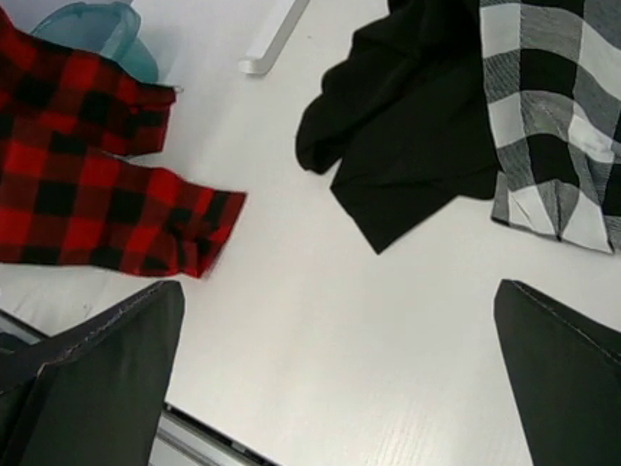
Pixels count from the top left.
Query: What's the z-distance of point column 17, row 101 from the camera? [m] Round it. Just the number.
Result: 0.62
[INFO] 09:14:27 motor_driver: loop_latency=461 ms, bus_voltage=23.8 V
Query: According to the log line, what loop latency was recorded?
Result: The recorded loop latency was 461 ms.
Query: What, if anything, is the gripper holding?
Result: Nothing
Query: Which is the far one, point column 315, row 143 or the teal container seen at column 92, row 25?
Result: teal container seen at column 92, row 25
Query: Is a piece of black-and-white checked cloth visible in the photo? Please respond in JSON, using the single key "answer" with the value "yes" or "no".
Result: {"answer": "yes"}
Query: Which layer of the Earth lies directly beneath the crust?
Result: The mantle
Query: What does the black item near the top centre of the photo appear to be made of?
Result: It appears to be made of fabric.
